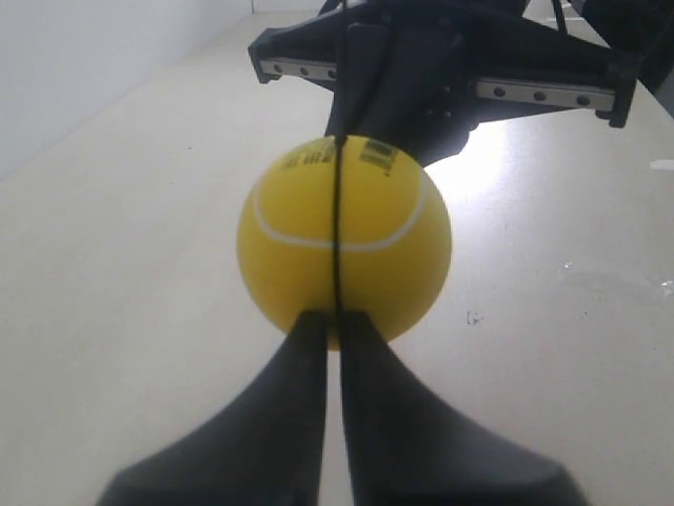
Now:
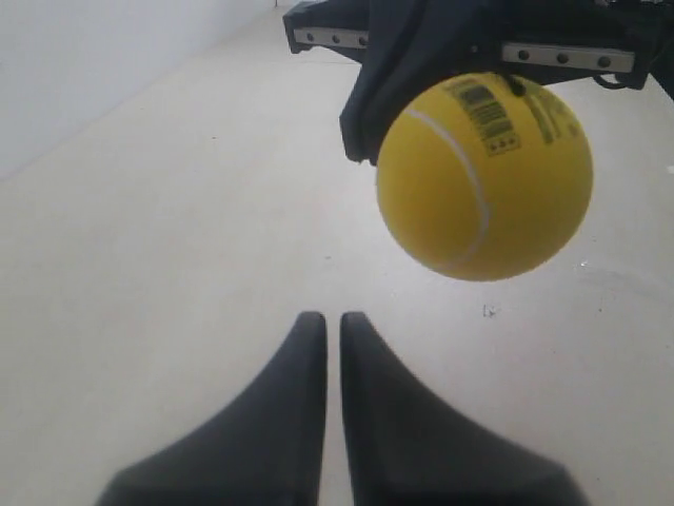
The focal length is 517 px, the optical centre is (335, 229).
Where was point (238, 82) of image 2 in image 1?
[215, 91]
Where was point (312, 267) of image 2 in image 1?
hidden
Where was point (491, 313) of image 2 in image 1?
[475, 320]
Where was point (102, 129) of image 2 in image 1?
[75, 142]
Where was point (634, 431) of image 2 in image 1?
[624, 439]
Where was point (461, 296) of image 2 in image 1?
[444, 304]
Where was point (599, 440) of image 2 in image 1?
[589, 450]
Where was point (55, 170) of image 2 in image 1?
[25, 187]
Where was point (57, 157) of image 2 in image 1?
[27, 173]
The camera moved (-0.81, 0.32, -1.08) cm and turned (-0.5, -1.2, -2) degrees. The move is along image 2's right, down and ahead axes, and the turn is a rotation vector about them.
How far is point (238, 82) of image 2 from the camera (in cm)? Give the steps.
Match in image 1: (215, 91)
Lens distortion: small
Without the rotation = (215, 91) rotated by (0.5, 1.2, 2) degrees = (231, 83)
Disparity in x = 231 − 238 = -7 px, too small to triangulate
Estimated depth ≈ 72.8 cm
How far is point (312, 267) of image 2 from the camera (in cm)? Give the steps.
Match in image 1: hidden, so can't triangulate
Estimated depth ≈ 38.6 cm
